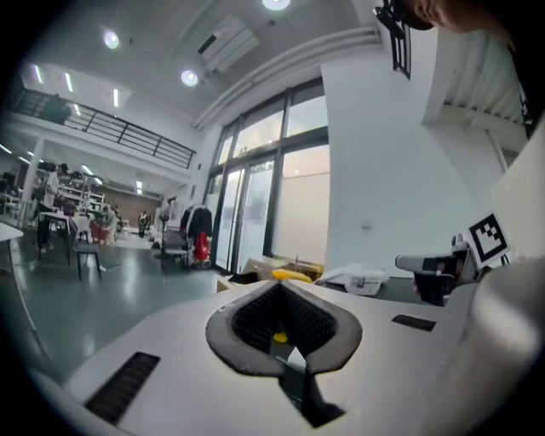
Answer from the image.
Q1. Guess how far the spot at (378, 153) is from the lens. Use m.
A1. 1.064 m

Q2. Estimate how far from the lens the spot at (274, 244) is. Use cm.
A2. 198.3 cm

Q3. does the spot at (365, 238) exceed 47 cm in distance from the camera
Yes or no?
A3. yes

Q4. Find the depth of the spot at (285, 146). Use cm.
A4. 206.2 cm

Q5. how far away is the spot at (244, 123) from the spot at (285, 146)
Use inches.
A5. 85.0 in

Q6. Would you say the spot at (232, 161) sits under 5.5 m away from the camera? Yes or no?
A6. yes

